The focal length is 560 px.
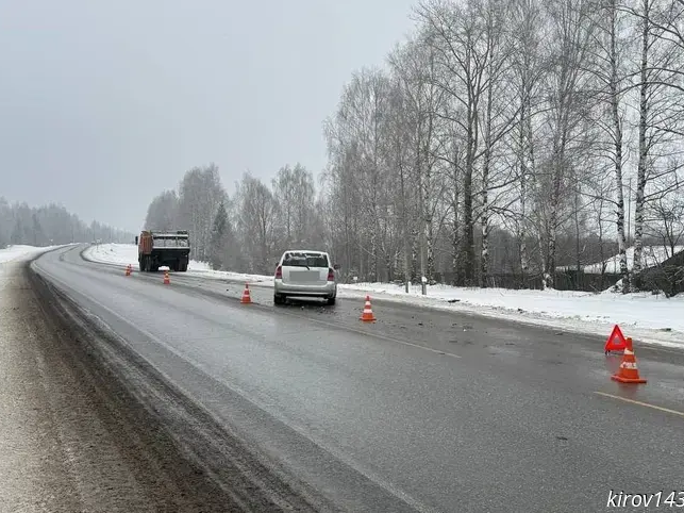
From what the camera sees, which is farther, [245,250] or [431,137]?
[245,250]

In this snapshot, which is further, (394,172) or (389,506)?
(394,172)

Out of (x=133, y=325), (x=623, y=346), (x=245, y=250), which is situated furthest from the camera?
(x=245, y=250)

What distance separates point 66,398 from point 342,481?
3.81 m

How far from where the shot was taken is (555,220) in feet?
84.9

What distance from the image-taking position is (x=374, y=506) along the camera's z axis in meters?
3.62

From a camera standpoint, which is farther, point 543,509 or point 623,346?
point 623,346

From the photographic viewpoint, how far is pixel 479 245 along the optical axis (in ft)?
168

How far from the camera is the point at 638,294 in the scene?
19.3 meters

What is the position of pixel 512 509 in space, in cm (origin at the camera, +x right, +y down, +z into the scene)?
(110, 163, 356)

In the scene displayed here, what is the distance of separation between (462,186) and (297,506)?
82.0 feet

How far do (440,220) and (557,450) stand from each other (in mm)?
26958

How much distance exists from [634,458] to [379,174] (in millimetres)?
32016

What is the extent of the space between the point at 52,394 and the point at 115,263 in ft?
179

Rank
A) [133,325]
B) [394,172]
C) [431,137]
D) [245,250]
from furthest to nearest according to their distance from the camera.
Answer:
1. [245,250]
2. [394,172]
3. [431,137]
4. [133,325]

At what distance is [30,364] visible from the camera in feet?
26.5

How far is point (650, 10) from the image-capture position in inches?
707

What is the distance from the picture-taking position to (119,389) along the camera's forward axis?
6.63 metres

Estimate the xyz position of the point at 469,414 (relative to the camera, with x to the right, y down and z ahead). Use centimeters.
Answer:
(130, 161, 564)

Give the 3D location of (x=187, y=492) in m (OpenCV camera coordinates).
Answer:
(-1.06, 1.62, 3.84)

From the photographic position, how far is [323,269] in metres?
17.5

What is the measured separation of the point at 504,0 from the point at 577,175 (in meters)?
9.02

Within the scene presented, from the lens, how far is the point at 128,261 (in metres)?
68.5
